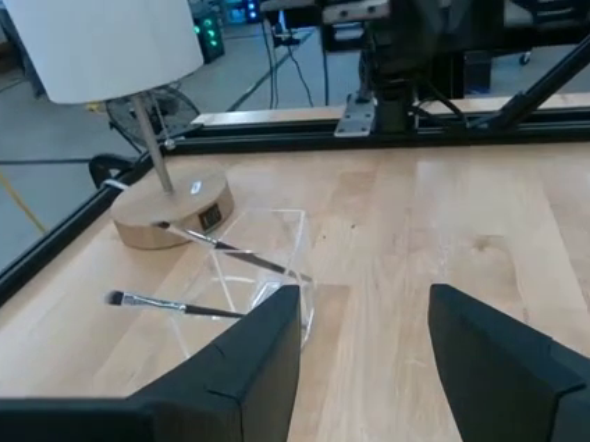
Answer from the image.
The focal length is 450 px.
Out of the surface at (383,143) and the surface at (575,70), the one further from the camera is the surface at (383,143).
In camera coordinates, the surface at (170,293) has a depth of 437 millimeters.
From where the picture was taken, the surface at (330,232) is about 475 millimeters away.
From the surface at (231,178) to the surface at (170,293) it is 229 millimeters.
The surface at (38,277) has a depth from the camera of 499 millimeters.
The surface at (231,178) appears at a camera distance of 624 millimeters.
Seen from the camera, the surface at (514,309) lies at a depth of 345 millimeters.
